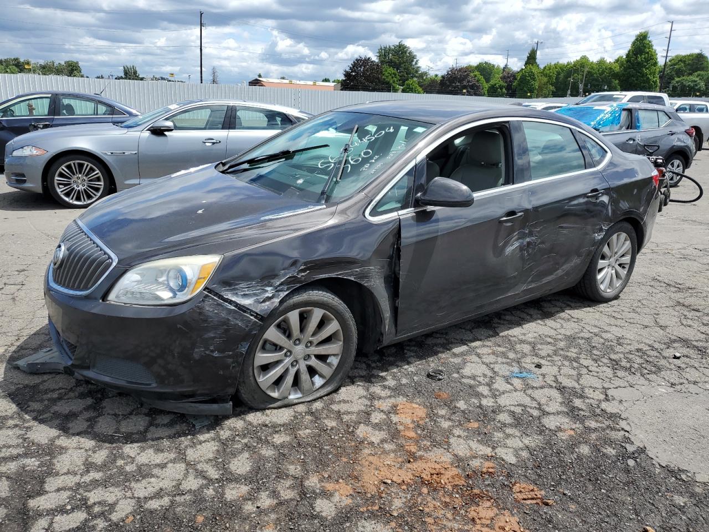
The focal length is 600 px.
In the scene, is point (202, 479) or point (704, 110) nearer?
point (202, 479)

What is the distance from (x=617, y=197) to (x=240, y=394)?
3.41 meters

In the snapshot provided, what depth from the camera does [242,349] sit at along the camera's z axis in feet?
9.84

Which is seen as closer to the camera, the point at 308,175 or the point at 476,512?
the point at 476,512

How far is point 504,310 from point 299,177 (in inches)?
87.9

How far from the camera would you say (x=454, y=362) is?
4.04 meters

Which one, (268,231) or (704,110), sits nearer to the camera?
(268,231)

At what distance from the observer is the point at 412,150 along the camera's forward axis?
12.1 ft

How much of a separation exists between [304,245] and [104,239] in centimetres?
109

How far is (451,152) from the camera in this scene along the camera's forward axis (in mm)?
4051

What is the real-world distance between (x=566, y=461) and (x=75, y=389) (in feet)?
8.96

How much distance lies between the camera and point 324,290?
10.8 ft

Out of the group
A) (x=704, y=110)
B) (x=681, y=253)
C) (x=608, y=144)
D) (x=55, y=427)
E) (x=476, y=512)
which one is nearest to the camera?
(x=476, y=512)

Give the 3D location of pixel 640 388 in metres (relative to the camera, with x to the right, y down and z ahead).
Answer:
(1.82, 0.78, 3.80)

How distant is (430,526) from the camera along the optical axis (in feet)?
8.25

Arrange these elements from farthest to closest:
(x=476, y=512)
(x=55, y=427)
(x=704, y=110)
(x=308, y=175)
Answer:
(x=704, y=110) → (x=308, y=175) → (x=55, y=427) → (x=476, y=512)

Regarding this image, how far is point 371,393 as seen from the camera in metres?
3.60

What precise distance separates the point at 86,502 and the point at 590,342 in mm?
3524

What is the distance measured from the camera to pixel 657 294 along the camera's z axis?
18.3 ft

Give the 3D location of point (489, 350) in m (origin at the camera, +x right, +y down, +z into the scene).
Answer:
(0.96, 0.60, 4.25)

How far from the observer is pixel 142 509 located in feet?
8.30

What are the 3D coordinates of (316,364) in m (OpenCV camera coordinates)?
(-0.22, 0.56, 3.38)

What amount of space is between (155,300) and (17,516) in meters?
1.05
